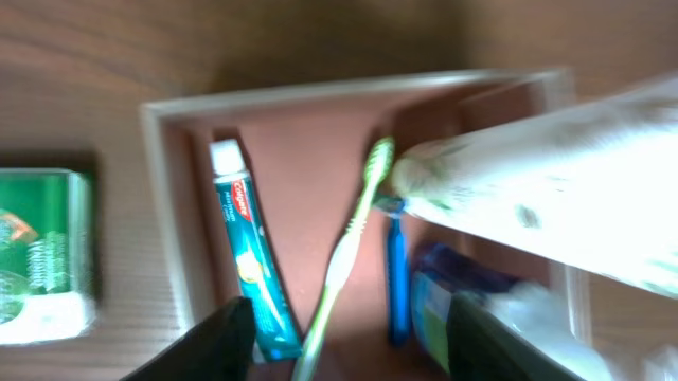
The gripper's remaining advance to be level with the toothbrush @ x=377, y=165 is 15.1 cm.
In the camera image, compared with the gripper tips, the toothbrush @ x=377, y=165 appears higher.
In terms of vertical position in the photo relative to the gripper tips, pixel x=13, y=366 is further down.
